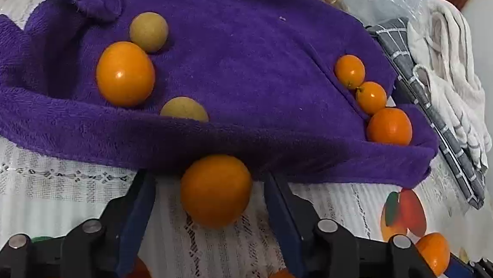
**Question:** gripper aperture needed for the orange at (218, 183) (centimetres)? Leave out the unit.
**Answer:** 3.1

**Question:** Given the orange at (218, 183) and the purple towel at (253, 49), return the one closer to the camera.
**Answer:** orange

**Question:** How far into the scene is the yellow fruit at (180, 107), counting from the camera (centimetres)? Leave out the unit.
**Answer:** 12.8

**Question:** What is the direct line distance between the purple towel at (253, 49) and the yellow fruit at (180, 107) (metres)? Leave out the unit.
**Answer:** 0.114

